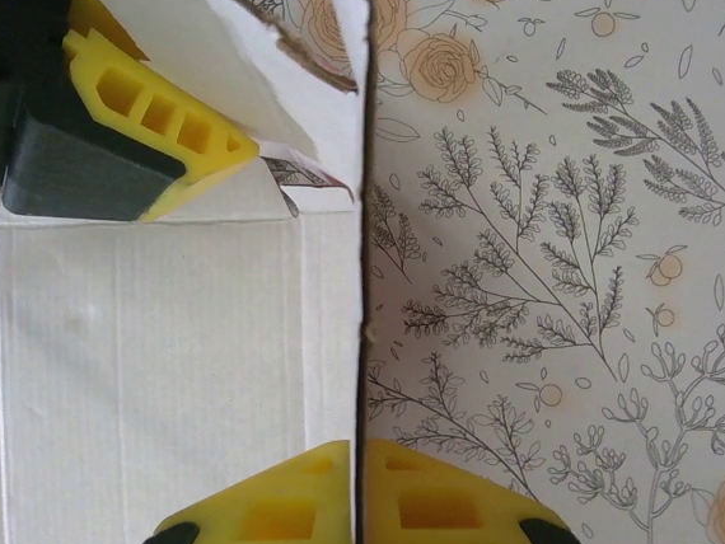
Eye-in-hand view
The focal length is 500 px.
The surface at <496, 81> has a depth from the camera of twenty centimetres.
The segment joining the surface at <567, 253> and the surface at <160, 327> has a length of seventeen centimetres.
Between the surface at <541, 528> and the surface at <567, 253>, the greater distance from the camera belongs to the surface at <567, 253>.
